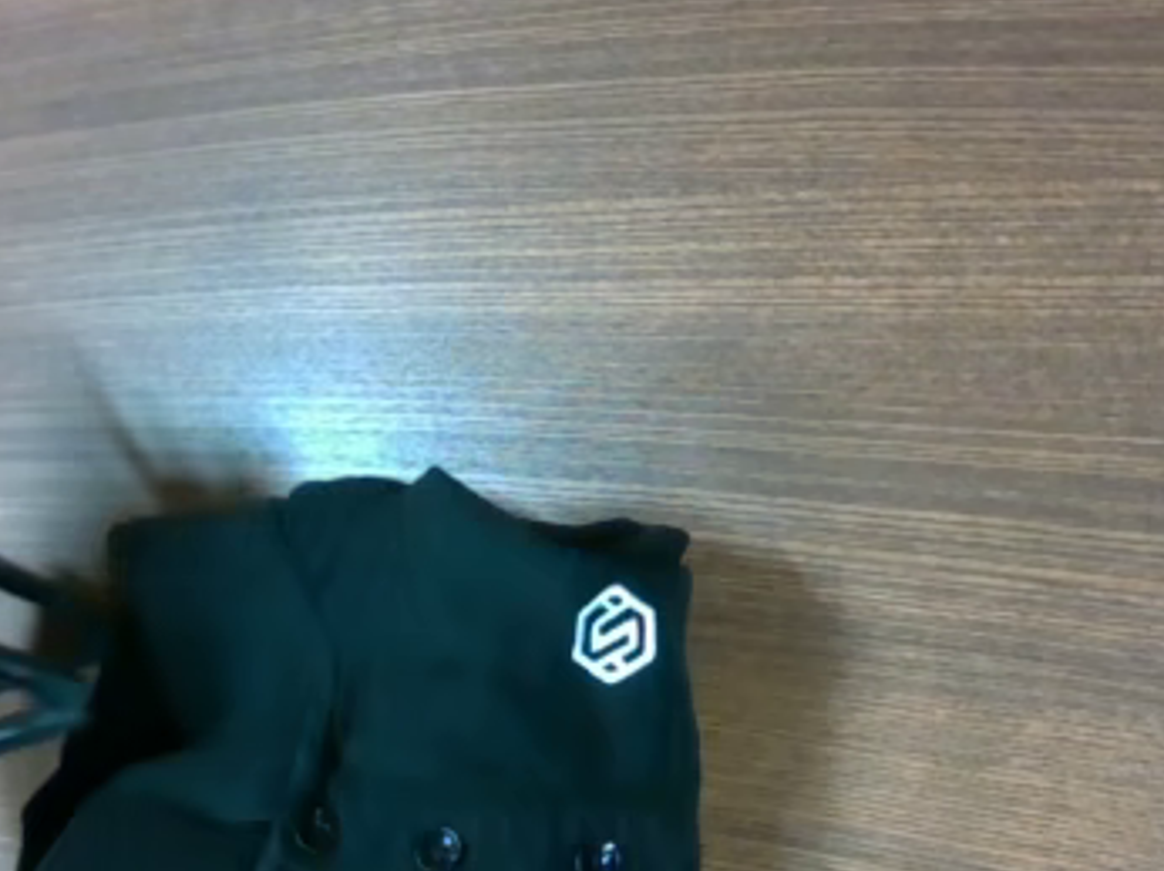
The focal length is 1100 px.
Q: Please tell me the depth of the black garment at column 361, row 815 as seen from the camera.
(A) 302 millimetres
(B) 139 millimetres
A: (A) 302 millimetres
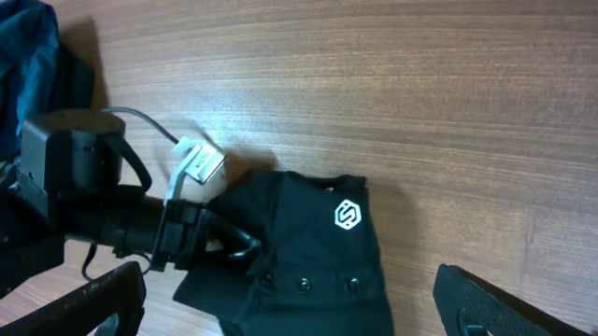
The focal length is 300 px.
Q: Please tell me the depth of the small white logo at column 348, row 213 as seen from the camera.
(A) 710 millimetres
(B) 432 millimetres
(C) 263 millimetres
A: (C) 263 millimetres
